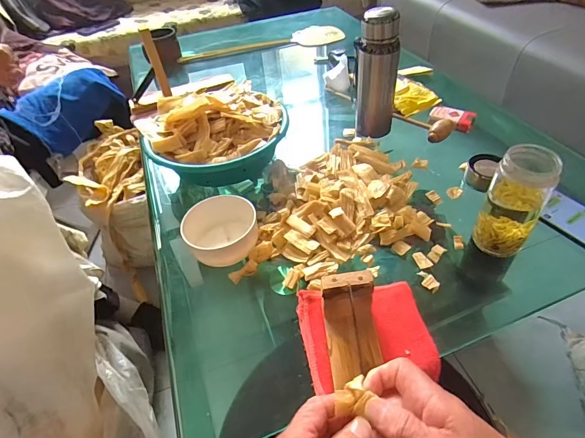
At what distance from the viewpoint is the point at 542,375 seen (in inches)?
31.53

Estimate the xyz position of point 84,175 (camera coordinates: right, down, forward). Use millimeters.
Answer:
(-557, -117, 980)

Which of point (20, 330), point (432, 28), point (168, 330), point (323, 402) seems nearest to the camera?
point (323, 402)

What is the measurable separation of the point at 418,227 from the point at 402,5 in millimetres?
1171

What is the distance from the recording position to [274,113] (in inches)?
26.27

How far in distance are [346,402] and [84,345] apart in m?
0.522

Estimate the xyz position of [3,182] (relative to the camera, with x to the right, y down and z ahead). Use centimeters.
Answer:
(-45.5, -5.8, 58.2)

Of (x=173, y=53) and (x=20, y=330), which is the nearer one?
(x=20, y=330)

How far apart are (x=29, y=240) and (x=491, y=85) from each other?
3.979 feet

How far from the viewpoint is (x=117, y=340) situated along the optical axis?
2.487 feet

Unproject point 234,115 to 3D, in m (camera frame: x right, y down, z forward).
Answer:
(-0.103, -0.188, 0.644)

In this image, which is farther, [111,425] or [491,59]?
[491,59]

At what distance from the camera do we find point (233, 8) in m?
1.536

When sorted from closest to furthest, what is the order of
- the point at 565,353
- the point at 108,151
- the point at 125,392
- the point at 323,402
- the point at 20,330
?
the point at 323,402, the point at 20,330, the point at 125,392, the point at 565,353, the point at 108,151

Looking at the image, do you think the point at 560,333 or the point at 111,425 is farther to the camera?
the point at 560,333

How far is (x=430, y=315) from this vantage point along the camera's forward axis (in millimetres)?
782

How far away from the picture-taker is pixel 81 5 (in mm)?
1547

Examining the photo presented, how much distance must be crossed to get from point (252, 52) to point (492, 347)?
3.370 ft

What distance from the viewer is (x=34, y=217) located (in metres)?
0.564

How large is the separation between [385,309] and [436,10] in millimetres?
1160

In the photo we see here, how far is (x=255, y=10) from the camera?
1.503 meters

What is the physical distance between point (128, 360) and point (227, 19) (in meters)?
1.380

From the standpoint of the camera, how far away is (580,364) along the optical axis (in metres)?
0.786
